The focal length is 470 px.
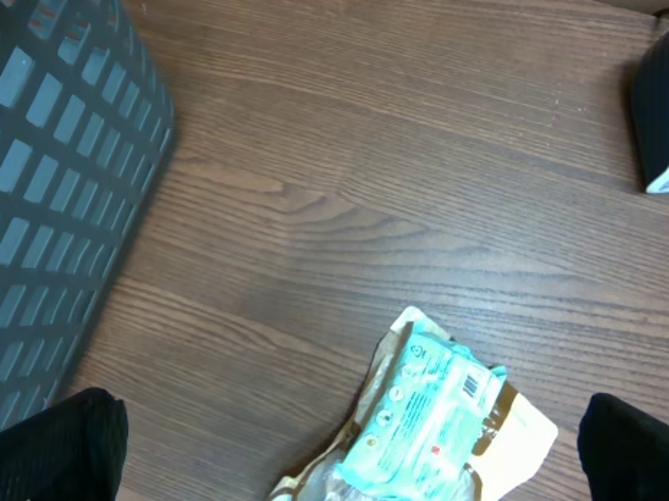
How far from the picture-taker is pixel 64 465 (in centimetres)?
8.0

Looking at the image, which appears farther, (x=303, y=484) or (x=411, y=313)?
(x=411, y=313)

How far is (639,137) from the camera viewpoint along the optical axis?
39.5cm

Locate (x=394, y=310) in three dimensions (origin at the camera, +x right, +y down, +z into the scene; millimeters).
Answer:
(51, 51, 396)

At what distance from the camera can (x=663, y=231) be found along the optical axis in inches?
15.42

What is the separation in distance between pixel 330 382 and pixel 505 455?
0.15 metres

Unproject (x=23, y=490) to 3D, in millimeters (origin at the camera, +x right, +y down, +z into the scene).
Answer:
(-47, 37, 71)

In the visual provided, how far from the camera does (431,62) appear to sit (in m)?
0.43

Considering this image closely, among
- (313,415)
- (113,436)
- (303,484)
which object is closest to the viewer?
(113,436)

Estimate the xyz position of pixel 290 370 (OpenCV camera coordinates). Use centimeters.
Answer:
(-3.7, 10.1, 39.4)

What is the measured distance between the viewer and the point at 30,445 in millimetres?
72

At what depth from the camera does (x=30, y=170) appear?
0.804ft

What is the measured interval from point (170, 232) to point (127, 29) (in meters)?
0.18

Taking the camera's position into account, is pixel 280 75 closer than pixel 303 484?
No

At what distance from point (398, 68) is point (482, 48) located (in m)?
0.08

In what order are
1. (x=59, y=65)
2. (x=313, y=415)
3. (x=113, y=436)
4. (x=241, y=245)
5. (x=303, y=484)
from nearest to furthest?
(x=113, y=436) → (x=59, y=65) → (x=303, y=484) → (x=313, y=415) → (x=241, y=245)

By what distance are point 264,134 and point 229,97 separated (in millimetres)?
51

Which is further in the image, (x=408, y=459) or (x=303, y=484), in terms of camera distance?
(x=303, y=484)

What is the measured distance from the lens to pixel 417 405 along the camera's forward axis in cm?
34.0

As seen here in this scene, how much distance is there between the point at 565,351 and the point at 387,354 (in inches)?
5.85

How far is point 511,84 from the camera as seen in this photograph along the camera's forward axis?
42.2 cm

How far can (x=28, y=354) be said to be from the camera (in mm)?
305

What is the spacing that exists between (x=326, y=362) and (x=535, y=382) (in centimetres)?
17.3
